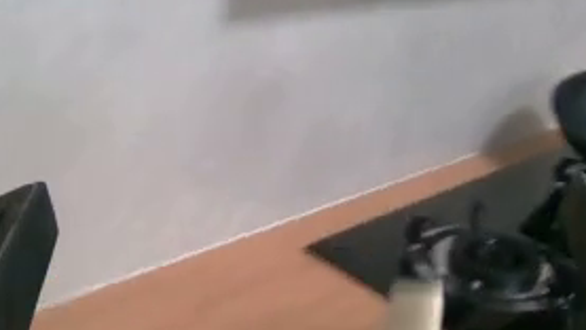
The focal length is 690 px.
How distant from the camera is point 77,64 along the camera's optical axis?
742 millimetres

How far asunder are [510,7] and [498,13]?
3.8 cm

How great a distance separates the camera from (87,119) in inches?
30.45

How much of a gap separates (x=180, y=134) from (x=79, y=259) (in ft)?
0.65

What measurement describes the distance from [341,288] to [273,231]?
17.2cm

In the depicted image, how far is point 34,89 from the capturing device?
718 millimetres

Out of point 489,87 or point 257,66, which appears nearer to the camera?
point 257,66

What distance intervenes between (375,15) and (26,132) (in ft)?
1.78

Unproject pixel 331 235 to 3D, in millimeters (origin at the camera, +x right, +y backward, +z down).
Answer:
(56, -1035, 107)

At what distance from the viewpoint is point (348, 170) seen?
1151 millimetres

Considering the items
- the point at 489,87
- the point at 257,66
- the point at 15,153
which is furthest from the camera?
the point at 489,87

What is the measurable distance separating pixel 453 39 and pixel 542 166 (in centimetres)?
35.2

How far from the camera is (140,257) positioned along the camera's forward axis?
87.7cm

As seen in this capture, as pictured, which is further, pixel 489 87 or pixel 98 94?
pixel 489 87

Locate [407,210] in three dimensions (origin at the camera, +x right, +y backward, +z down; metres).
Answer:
(0.187, -1.149, 0.076)

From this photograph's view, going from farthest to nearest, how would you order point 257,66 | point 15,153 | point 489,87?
point 489,87 > point 257,66 > point 15,153

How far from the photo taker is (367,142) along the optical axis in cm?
115.9

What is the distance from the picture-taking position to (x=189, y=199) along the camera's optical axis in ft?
3.04

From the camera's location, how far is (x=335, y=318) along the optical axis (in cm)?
84.9

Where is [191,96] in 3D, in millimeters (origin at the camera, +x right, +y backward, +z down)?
(-127, -864, -84)

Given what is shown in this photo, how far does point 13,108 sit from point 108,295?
0.26m

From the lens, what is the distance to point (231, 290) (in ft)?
2.87

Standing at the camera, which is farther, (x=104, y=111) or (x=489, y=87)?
(x=489, y=87)
